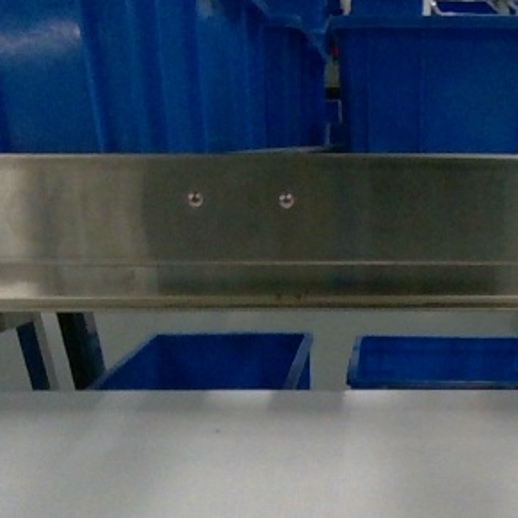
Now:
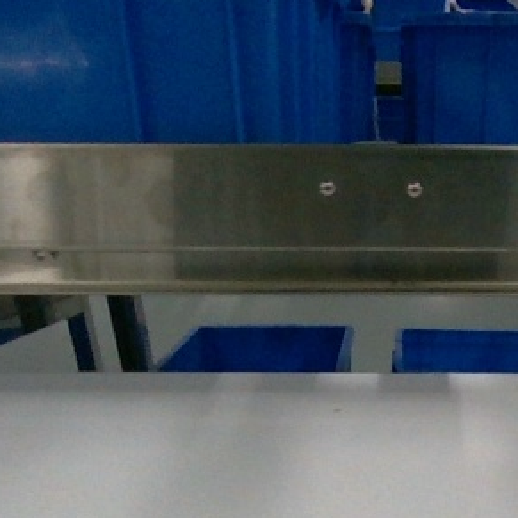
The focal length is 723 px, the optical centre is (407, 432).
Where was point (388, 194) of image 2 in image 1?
[260, 205]
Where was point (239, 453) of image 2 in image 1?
[108, 476]
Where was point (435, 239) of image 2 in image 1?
[311, 252]
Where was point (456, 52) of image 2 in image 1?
[390, 55]
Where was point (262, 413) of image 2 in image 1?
[144, 433]
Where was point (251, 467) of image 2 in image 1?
[117, 491]
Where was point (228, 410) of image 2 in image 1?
[109, 429]
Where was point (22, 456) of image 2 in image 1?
out of view
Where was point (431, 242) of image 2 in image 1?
[307, 256]
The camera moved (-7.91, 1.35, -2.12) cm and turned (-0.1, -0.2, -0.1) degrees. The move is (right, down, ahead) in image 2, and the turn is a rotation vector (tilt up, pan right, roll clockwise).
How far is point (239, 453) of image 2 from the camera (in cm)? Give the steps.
Match in image 1: (108, 476)
Lens distortion: small
Corrected for the turn = (108, 476) rotated by (0.1, 0.2, 0.1) degrees = (111, 474)
Parallax in x = 111 - 239 = -128 px
Pixels from centre = 111 - 407 = -296 px
Depth = (focal length * move right - pixels from centre * move ahead) / parallax = (723 * (-7.91) - (-296) * (-2.12)) / (-128) = (-5718.93 - 627.52) / (-128) = -6346.45 / (-128) = 49.6 cm
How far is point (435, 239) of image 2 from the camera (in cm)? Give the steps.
Match in image 1: (311, 252)
Lens distortion: small
Corrected for the turn = (311, 252) rotated by (0.1, 0.2, 0.1) degrees = (314, 251)
Parallax in x = 314 - 435 = -121 px
Pixels from centre = 314 - 407 = -93 px
Depth = (focal length * move right - pixels from centre * move ahead) / parallax = (723 * (-7.91) - (-93) * (-2.12)) / (-121) = (-5718.93 - 197.16) / (-121) = -5916.09 / (-121) = 48.9 cm
